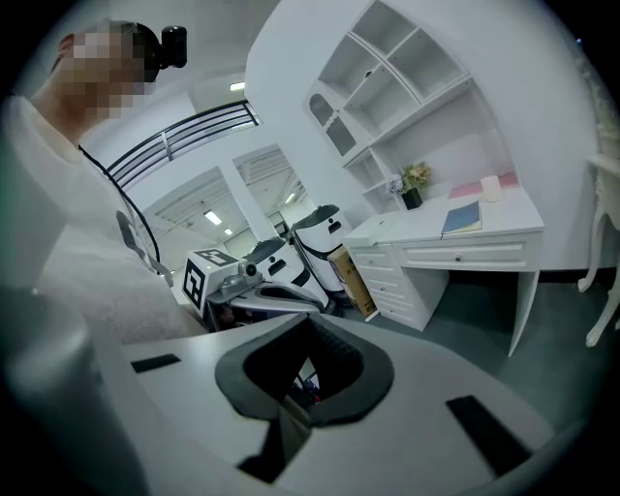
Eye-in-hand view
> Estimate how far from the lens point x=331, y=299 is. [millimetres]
1496 mm
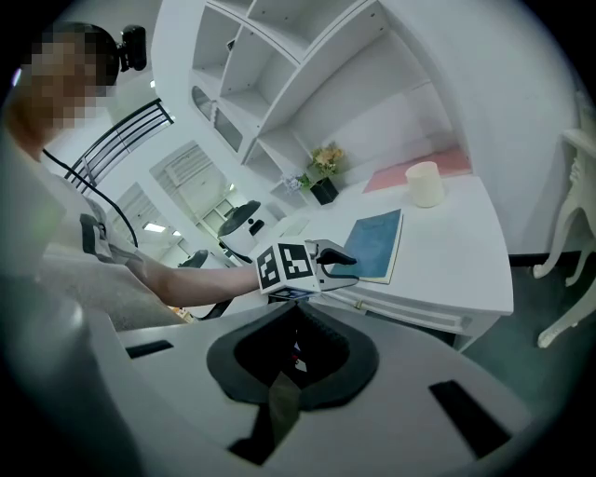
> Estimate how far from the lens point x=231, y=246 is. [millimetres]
1279 mm
